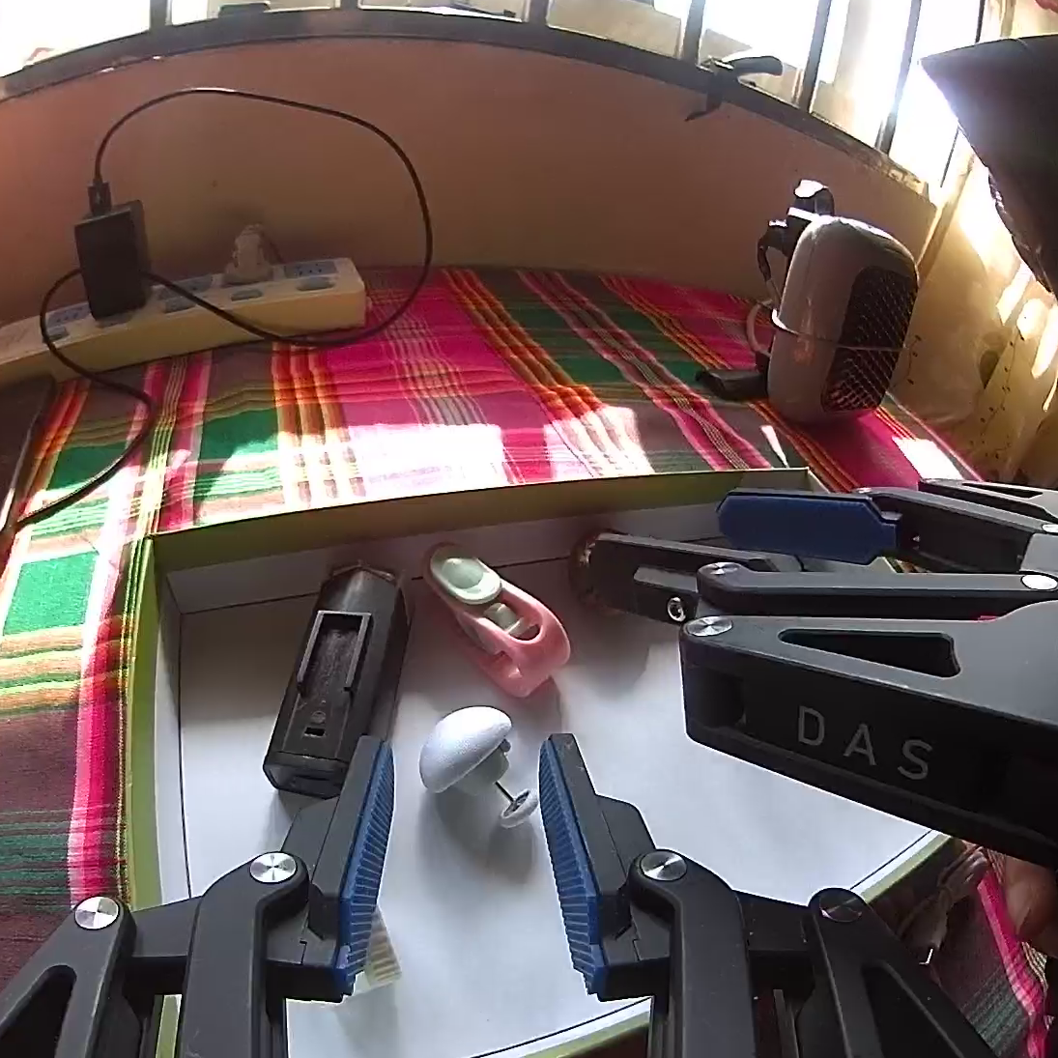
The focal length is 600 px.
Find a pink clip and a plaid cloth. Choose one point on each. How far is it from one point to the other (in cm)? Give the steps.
Pink clip: at (520, 640), depth ≈ 15.9 cm
Plaid cloth: at (514, 348), depth ≈ 32.9 cm
Difference across the image ≈ 16.1 cm
Depth difference = 32.9 - 15.9 = 17.0 cm
Distance = √(difference across the image² + depth difference²) = √(16.1² + 17.0²) = 23.4 cm
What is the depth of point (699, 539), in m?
0.22
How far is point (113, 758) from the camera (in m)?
0.15
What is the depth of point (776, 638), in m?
0.08
